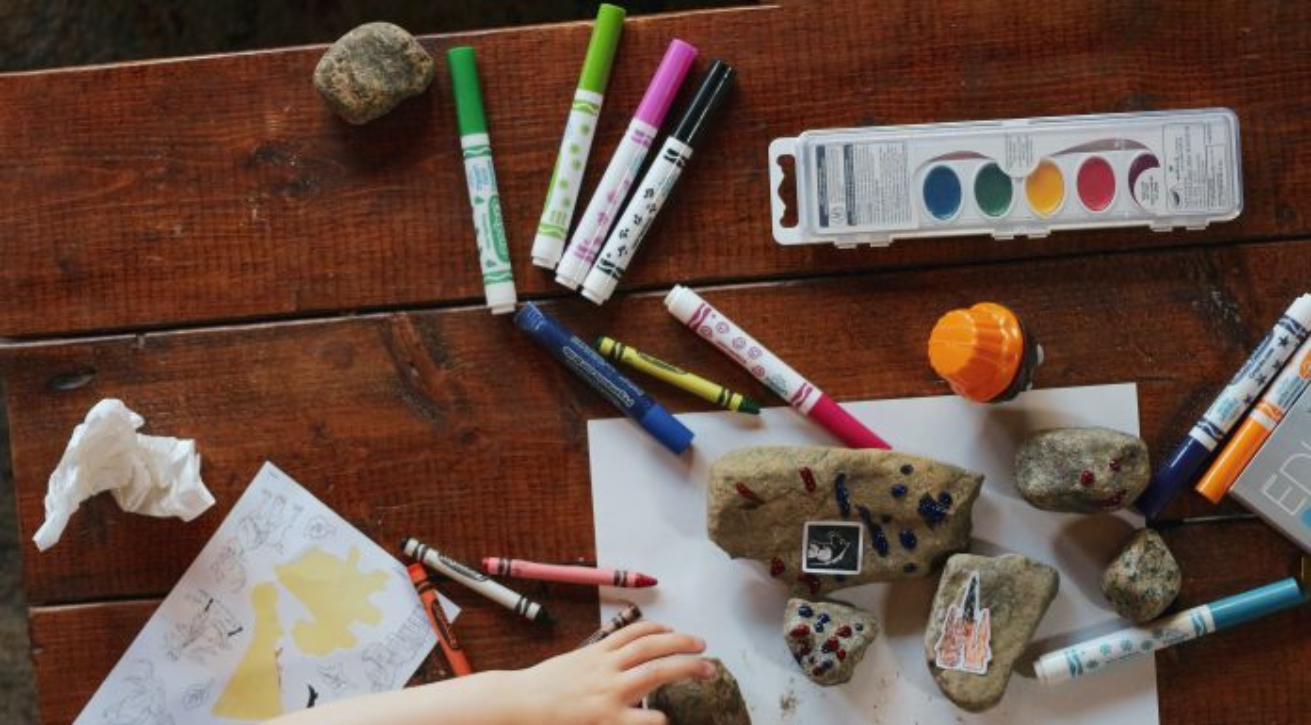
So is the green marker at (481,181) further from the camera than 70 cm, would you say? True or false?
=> true
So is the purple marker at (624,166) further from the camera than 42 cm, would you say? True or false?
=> true
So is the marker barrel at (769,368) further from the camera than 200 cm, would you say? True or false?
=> false
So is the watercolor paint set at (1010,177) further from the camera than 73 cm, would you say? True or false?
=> true
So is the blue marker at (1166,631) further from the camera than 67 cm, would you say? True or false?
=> true
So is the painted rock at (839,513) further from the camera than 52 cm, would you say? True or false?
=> true
